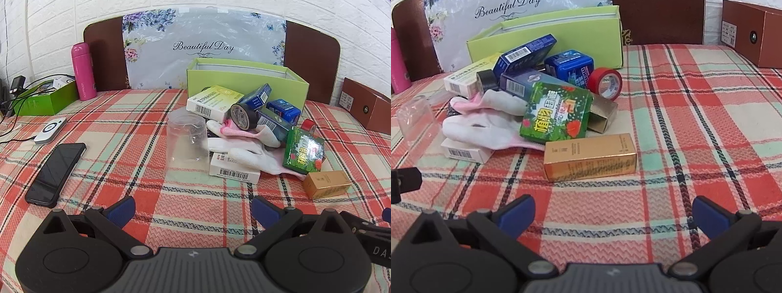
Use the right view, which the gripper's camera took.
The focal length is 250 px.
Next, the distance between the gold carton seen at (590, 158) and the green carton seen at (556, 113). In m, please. About 0.065 m.
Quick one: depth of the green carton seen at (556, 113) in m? About 0.238 m.
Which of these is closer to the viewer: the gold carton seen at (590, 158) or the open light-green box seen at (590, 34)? The gold carton.
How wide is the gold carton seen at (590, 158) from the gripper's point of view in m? About 0.037 m.
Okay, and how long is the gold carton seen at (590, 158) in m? About 0.079 m.
